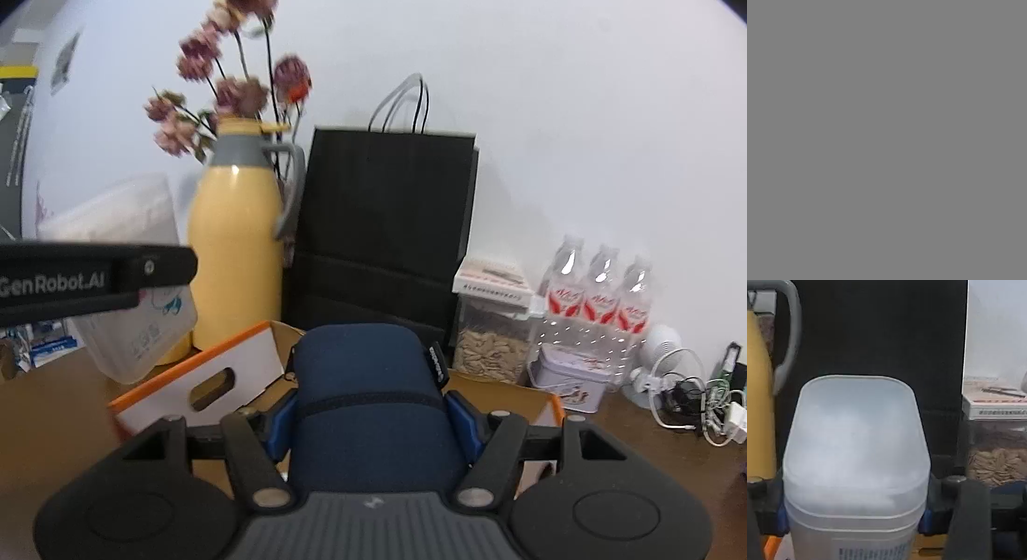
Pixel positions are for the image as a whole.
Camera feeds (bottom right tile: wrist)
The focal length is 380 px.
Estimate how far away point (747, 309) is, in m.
0.390
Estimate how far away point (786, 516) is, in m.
0.102
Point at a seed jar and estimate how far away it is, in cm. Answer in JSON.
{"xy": [1001, 453], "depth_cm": 47.1}
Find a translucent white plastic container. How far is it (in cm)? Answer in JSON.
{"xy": [857, 437], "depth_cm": 11.0}
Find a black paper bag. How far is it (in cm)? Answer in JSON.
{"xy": [874, 346], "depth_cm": 48.4}
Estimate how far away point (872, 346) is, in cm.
48.5
